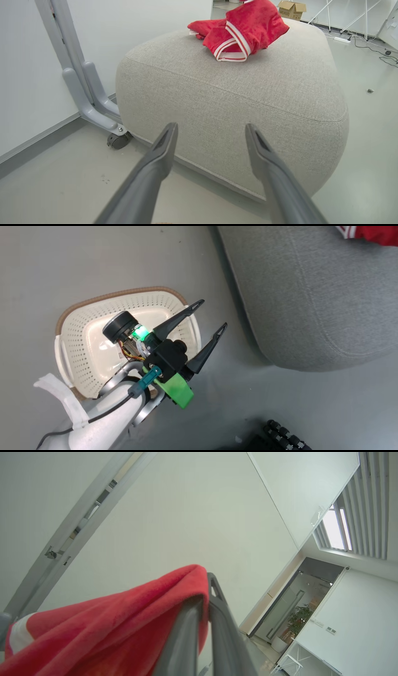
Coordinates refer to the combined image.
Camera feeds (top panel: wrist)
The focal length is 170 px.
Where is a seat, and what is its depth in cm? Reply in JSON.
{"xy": [225, 111], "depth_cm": 32.0}
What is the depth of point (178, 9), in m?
0.885
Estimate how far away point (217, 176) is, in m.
0.411
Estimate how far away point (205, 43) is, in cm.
37.3
